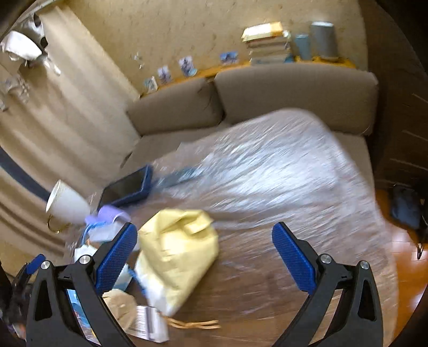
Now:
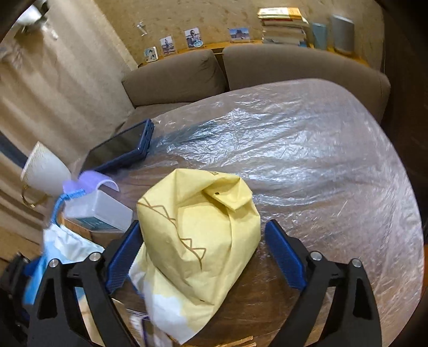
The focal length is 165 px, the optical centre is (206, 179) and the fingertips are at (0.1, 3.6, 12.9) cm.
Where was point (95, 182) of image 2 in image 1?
[112, 215]
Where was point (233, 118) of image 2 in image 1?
[208, 162]
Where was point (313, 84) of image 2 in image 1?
[278, 117]
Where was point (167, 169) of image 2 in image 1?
[162, 205]
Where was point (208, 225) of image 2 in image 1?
[178, 241]
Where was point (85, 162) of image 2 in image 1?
[102, 197]
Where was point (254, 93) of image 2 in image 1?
[225, 136]
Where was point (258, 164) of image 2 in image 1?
[223, 198]
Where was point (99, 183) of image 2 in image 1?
[115, 216]
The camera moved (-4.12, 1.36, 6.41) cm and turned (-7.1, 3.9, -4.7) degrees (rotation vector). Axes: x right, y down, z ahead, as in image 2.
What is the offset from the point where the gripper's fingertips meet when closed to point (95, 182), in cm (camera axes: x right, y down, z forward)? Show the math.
Same point in image 1: (112, 215)
Lens distortion: too large to triangulate
Depth ~ 16.3 cm
Right of the camera ~ -13.1 cm
Down from the camera ~ 0.4 cm
From the fingertips = (right, down, depth) - fingertips = (-13.1, 0.4, 16.3) - (0.1, 3.6, 12.9) = (-13.2, -3.2, 3.4) cm
Between the fingers? no
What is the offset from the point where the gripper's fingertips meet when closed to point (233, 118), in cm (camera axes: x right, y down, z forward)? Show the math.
Same point in image 1: (208, 162)
Lens distortion: small
Corrected for the turn = (208, 162) rotated by (7.1, -3.9, 4.7) degrees = (199, 141)
Parallax in x = 199 - 233 = -34 px
Pixels from centre = 199 - 206 = -7 px
Depth = (focal length * move right - pixels from centre * move ahead) / parallax = (165 * (-4.12) - (-7) * 6.41) / (-34) = (-679.8 - (-44.87)) / (-34) = -634.93 / (-34) = 18.7 cm
Right of the camera ~ 3.3 cm
Down from the camera ~ -7.3 cm
From the fingertips = (right, down, depth) - fingertips = (3.3, -7.3, 18.7) - (0.1, 3.6, 12.9) = (3.2, -10.9, 5.8) cm
Between the fingers? no
